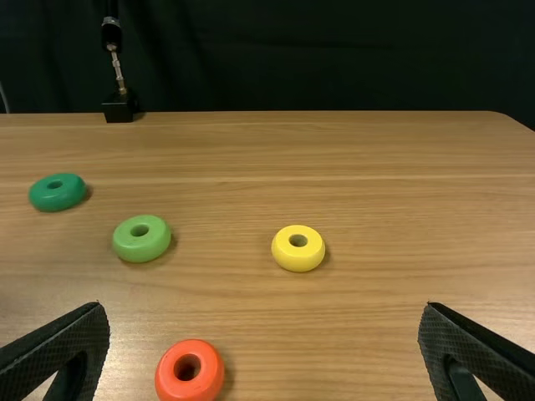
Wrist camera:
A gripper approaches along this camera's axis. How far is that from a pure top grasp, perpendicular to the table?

About 53°

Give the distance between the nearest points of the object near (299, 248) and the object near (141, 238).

About 3.8 in

